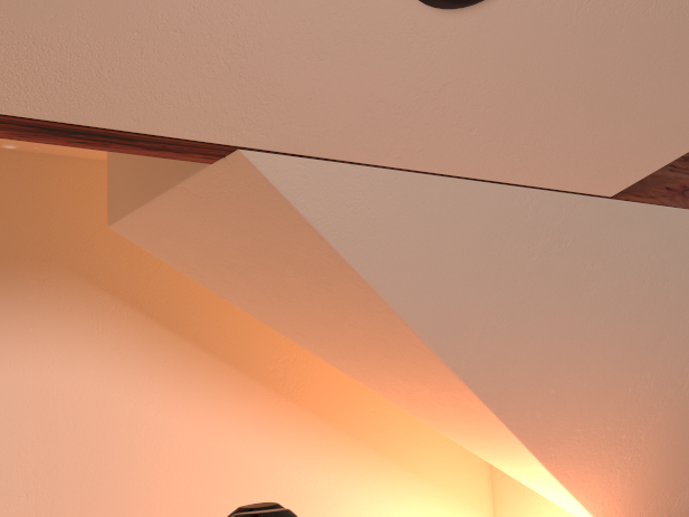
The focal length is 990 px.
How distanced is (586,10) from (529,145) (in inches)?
15.2

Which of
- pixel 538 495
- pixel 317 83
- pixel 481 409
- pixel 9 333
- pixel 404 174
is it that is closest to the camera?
pixel 317 83

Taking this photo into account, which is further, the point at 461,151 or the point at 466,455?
the point at 466,455

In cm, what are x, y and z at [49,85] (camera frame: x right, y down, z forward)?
(-51, -30, 178)

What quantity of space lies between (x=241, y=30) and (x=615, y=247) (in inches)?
52.7

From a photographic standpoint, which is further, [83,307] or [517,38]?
[83,307]

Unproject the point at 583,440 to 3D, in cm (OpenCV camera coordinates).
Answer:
(75, 57, 305)

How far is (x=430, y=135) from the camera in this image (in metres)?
2.19

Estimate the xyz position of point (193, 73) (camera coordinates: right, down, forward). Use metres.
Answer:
(-0.28, -0.34, 1.86)

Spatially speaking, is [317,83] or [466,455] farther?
[466,455]

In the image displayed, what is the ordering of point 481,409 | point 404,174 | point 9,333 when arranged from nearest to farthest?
1. point 404,174
2. point 481,409
3. point 9,333

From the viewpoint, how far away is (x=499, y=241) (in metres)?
2.48

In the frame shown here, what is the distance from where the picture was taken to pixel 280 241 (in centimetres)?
234

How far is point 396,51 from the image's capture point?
1969 mm

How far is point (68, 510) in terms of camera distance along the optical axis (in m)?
3.03

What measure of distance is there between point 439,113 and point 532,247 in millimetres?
570

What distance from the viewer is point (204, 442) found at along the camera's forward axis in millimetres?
3296

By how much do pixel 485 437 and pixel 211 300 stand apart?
3.45 ft

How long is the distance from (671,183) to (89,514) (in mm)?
1992

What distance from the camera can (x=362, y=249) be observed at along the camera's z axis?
2297 millimetres

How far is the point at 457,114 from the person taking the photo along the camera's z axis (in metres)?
2.16

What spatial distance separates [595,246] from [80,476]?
5.55 ft

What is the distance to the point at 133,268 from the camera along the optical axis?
329 centimetres
